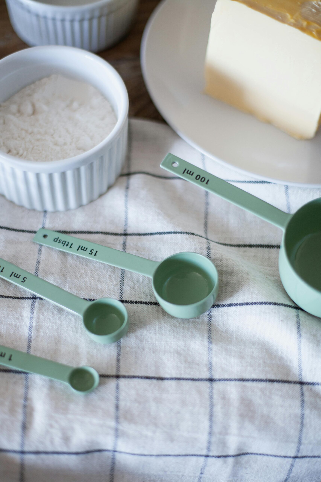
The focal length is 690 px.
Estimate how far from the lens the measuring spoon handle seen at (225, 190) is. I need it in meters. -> about 0.427 meters
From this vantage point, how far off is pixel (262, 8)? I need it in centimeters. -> about 45.1 centimeters
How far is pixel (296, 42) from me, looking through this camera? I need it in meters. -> about 0.450 meters
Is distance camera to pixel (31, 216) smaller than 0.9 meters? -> yes
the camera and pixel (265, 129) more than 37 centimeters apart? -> yes
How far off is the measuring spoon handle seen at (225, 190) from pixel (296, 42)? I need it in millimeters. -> about 112 millimeters
